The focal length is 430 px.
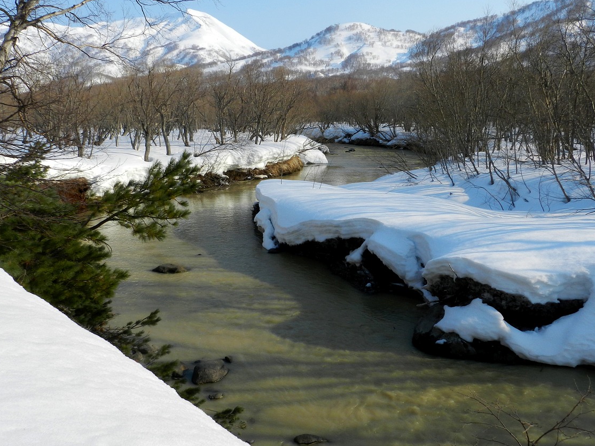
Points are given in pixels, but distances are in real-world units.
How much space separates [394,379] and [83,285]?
159 inches

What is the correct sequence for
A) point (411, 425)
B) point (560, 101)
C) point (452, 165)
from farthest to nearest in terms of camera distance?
point (452, 165) > point (560, 101) > point (411, 425)

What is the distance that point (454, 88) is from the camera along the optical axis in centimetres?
1609

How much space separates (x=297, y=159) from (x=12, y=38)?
22.6 meters

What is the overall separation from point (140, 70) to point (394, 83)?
195 ft

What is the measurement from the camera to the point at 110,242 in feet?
37.9

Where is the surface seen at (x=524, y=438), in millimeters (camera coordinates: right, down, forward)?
(2227, 2120, 4261)

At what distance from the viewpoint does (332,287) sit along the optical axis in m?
8.42

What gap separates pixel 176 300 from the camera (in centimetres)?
767

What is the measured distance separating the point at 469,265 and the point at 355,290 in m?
2.56

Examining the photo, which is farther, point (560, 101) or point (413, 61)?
point (413, 61)

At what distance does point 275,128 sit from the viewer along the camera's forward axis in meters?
34.4

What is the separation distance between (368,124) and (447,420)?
46.1m

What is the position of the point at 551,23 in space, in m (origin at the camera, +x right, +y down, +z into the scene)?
(8.95, -7.06, 15.39)

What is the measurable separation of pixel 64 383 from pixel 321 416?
3.49m

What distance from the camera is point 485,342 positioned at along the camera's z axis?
5.72 m

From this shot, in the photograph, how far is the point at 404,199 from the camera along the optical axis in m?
10.8

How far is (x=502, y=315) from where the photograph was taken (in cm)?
582

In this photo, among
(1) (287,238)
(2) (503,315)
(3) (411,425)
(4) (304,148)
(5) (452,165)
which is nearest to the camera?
(3) (411,425)

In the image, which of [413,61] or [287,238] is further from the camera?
[413,61]

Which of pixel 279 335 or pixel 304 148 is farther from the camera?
pixel 304 148

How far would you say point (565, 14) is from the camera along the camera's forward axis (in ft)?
44.8

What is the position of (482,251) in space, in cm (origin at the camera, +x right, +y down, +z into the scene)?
(276, 43, 646)
